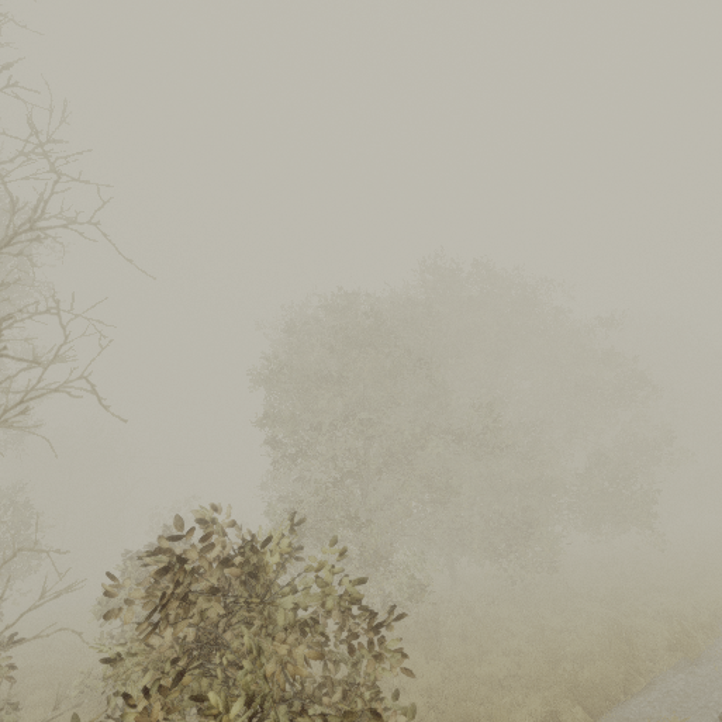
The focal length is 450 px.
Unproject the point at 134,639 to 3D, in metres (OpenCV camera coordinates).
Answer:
(-2.43, 2.99, 4.99)

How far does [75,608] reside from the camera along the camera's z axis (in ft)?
87.9

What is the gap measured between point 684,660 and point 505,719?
4.83 m

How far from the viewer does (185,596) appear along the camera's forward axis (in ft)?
13.0

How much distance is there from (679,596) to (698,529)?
21.8 m

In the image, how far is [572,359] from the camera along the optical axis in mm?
23467

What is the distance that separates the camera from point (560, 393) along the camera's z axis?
74.0 ft

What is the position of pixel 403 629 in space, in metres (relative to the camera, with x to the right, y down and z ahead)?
(1.19, 7.45, 12.82)

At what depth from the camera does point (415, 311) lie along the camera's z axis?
17947 millimetres

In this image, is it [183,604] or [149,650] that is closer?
[183,604]

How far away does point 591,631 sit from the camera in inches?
463

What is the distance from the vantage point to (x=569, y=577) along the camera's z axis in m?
18.2

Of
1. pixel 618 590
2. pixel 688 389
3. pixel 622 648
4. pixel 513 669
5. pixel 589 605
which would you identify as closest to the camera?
pixel 622 648

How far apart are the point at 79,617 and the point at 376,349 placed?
74.0 ft

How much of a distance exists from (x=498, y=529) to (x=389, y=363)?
736cm

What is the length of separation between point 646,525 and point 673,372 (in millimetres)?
27965

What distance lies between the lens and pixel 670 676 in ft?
26.2

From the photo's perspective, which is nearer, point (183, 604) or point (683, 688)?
point (183, 604)

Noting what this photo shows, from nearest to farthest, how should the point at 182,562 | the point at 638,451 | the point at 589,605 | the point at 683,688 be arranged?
1. the point at 182,562
2. the point at 683,688
3. the point at 589,605
4. the point at 638,451

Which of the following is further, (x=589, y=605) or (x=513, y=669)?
(x=589, y=605)

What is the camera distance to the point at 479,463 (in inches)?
744

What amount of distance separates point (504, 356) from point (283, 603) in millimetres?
18870
